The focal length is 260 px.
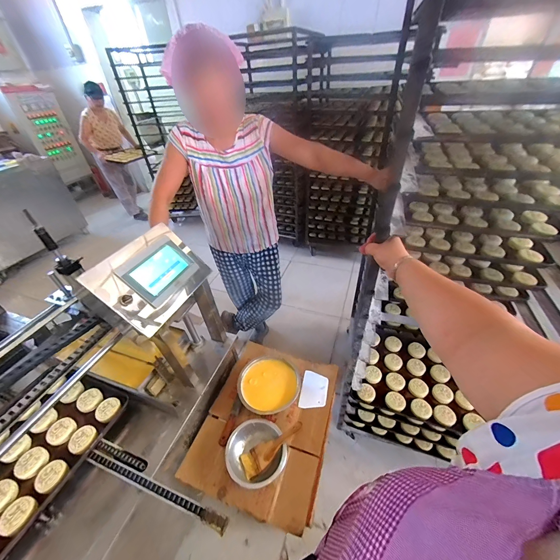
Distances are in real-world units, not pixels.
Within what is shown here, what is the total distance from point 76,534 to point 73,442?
224 mm

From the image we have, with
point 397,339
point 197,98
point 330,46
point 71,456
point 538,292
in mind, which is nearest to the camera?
point 71,456

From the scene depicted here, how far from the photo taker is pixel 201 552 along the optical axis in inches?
40.73

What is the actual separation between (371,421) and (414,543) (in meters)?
1.051

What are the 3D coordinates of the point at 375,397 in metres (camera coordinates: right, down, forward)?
(0.384, 0.470, 1.038)

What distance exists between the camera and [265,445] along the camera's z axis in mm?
841

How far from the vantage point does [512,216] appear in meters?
0.923

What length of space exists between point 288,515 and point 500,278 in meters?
1.108

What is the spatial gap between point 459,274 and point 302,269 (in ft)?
5.522

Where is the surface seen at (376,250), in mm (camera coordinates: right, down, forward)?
(219, -66, 589)

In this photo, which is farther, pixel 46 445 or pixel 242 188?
pixel 242 188

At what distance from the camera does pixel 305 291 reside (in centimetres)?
261.7

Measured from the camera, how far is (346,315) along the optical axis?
1871 millimetres

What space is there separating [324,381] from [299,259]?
68.83 inches

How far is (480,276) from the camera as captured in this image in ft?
3.358

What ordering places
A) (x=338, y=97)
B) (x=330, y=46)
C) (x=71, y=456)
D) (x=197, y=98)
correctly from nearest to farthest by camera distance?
(x=71, y=456) → (x=197, y=98) → (x=330, y=46) → (x=338, y=97)

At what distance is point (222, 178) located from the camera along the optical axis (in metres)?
1.026

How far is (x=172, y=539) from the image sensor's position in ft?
3.083

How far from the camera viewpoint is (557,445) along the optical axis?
0.198 m

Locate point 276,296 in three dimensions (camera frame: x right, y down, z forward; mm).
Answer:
(-20, 89, 1404)

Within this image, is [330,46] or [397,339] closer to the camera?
[397,339]

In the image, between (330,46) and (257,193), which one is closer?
(257,193)

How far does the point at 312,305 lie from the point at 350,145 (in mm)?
1456
